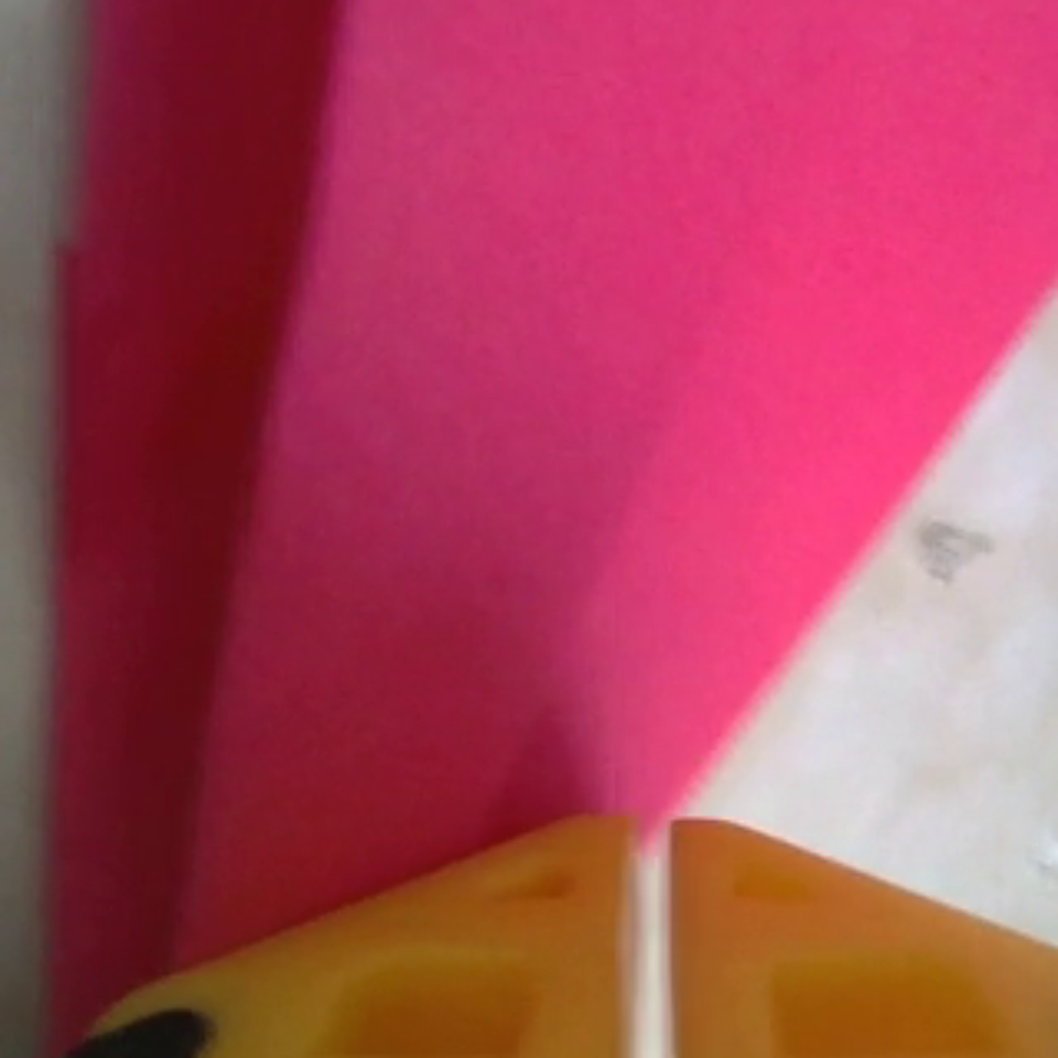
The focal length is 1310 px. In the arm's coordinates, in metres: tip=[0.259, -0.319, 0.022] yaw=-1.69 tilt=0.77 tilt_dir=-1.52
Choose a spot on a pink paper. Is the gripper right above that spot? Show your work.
Pink paper: at (702, 196)
Going straight down, the gripper lands at: (588, 830)
Offset right in the picture ≈ 0.010 m
Offset up in the picture ≈ 0.048 m
Picture right, in the arm's axes = (cos(yaw), sin(yaw)) = (cos(-1.69), sin(-1.69)) = (-0.119, -0.993)
Picture up, in the arm's axes = (-sin(yaw), cos(yaw)) = (0.993, -0.119)
Move = offset right · picture right + offset up · picture up = 0.010 · (-0.119, -0.993) + 0.048 · (0.993, -0.119) = (0.046, -0.016) m
Goal = tip + move = (0.259, -0.319) + (0.046, -0.016) = (0.305, -0.335) m
Length of the move = √(0.046² + (-0.016)²) = 0.049 m
Lined up (within 0.02 m)? 0.049 ≥ 0.02, so no
